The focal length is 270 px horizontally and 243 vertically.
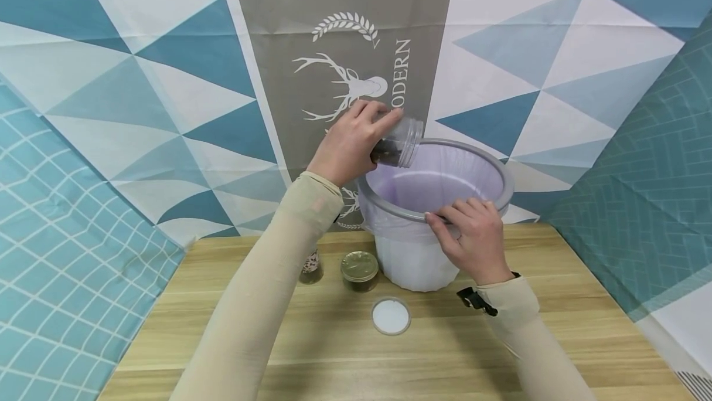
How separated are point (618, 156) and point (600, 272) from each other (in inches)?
11.16

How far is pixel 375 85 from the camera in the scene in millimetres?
472

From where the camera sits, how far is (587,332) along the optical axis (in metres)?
0.52

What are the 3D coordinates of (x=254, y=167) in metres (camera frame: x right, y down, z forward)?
(-0.214, -0.076, 0.579)

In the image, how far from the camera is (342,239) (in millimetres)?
736

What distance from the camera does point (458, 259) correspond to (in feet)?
1.18

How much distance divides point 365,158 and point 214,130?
1.084 feet

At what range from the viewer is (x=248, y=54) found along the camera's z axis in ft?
1.37

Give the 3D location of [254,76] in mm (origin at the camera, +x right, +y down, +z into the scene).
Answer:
(-162, -221, 440)

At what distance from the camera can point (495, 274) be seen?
0.35 metres

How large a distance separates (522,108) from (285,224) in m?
0.50

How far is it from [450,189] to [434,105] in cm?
19.6

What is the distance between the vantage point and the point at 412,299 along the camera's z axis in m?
0.59

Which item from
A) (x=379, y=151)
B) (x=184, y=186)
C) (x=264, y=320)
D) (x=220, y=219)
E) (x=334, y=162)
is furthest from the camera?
(x=220, y=219)

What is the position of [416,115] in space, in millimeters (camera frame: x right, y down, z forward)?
(120, -186, 537)

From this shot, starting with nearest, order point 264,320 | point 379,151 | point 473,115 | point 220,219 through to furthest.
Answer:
point 264,320, point 379,151, point 473,115, point 220,219

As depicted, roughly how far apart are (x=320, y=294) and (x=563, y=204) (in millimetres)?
652

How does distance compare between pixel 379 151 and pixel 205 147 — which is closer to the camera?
pixel 379 151

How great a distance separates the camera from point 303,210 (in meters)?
0.32

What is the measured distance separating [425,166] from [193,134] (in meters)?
0.48

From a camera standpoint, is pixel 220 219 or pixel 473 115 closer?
pixel 473 115

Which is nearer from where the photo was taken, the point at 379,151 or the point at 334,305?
the point at 379,151

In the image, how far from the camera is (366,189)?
45.2 cm
